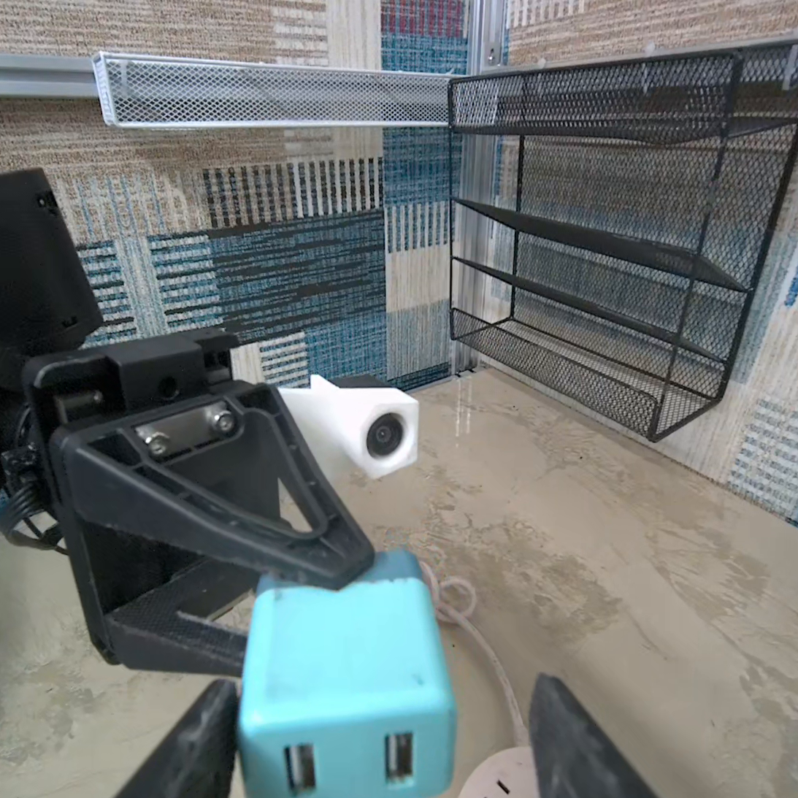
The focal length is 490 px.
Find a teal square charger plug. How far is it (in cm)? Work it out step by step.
Pixel: (347, 710)
Opposite edges: (241, 697), (446, 670)
Size in pixels = √((446 − 241)² + (697 − 670)²) = 207 px
Real size ≈ 3.8 cm
Depth = focal length × real size ÷ size in pixels = 490 × 3.8 ÷ 207 = 9.0 cm
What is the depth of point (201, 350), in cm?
16.4
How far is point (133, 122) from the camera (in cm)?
45.9
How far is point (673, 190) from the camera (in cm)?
52.0
